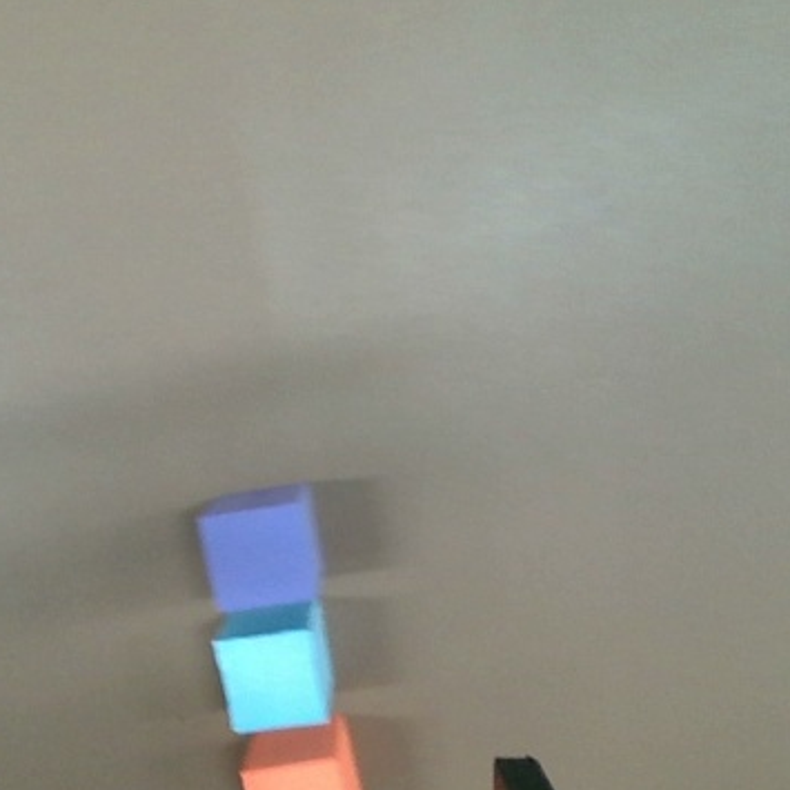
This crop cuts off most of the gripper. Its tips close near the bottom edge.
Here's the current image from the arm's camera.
fingertip distance (the blue block at (274, 655)): 374 mm
